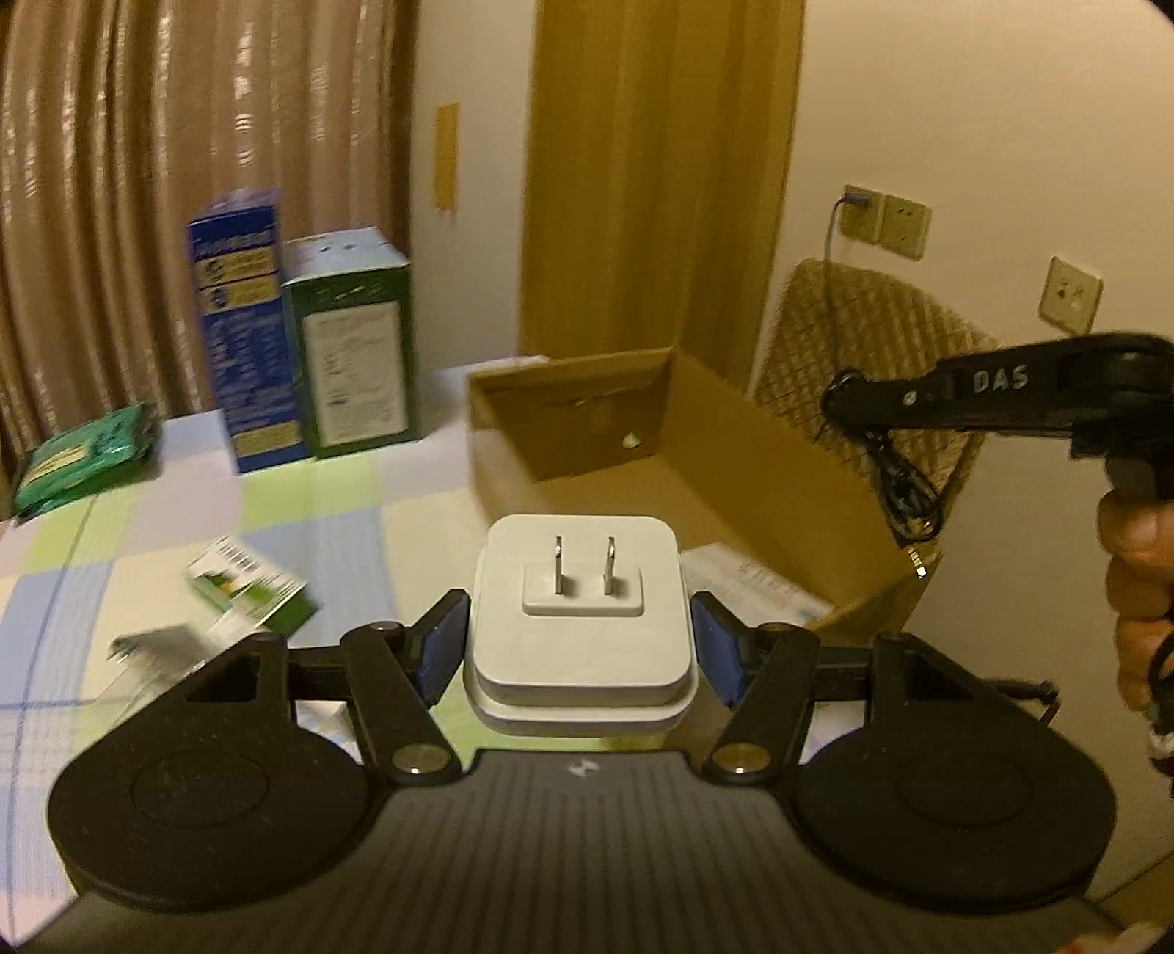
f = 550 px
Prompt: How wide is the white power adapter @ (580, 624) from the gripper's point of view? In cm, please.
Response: 5.6 cm, roughly.

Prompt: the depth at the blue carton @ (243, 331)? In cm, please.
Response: Close to 44.9 cm.

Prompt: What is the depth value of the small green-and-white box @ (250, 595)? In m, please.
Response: Its depth is about 0.354 m.

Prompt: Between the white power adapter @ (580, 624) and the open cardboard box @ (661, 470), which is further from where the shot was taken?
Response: Probably the open cardboard box.

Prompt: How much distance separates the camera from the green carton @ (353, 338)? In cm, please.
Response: Looks like 50.4 cm.

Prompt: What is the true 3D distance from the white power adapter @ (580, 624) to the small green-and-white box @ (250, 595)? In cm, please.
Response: The distance is about 33.9 cm.

